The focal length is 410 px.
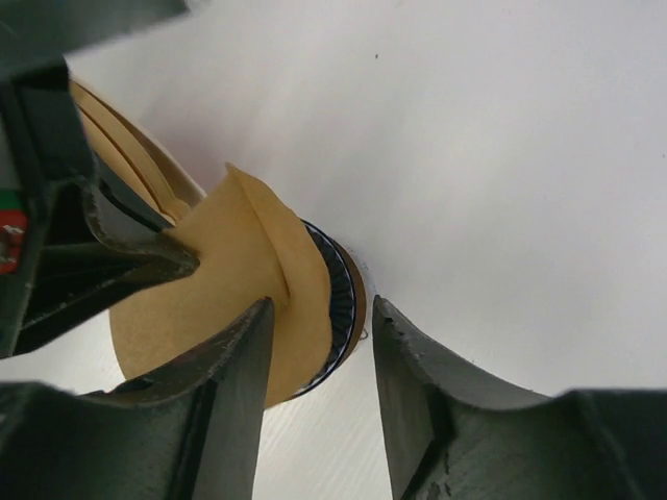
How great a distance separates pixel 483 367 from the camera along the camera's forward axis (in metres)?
0.331

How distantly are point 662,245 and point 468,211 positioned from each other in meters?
0.154

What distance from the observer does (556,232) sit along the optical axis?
33.6 centimetres

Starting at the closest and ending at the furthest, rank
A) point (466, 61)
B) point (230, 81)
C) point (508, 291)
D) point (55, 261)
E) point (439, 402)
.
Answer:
point (439, 402), point (55, 261), point (508, 291), point (466, 61), point (230, 81)

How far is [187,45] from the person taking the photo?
40.1cm

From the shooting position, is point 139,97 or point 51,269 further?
point 139,97

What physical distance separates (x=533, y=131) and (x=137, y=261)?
0.333 m

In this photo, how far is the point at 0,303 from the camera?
0.094 metres

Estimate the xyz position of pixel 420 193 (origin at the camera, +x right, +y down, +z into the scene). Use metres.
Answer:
(0.075, -0.052, 0.354)

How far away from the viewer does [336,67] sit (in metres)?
0.378

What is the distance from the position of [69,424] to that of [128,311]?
7.17 inches

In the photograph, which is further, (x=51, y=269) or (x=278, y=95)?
(x=278, y=95)

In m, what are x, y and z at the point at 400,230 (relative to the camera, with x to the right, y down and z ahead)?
(0.058, -0.020, 0.352)

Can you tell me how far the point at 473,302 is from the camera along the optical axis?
33.7cm

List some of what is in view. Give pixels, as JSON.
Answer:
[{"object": "filter", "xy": [224, 260]}]

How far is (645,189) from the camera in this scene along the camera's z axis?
331 mm

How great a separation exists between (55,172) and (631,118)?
413mm

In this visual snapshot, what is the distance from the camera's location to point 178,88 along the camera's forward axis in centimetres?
39.7
